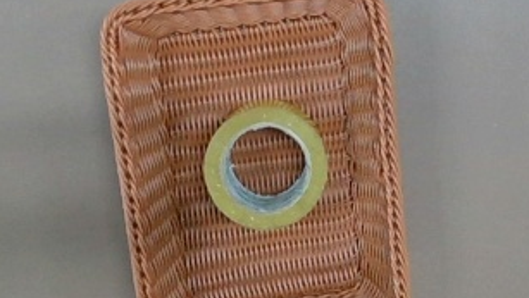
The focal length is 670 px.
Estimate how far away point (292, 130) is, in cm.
60.7
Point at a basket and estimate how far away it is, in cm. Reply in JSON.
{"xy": [235, 295], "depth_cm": 66.8}
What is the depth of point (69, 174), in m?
0.64
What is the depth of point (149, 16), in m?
0.57
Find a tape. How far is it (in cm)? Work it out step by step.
Position in the image: (264, 212)
Edges: (245, 107), (285, 226)
Size in the image = √((285 - 245)² + (226 - 107)²) = 126 px
Physical size ≈ 11.6 cm
Depth = focal length · physical size / size in the image = 670 · 11.6 / 126 = 61.7 cm
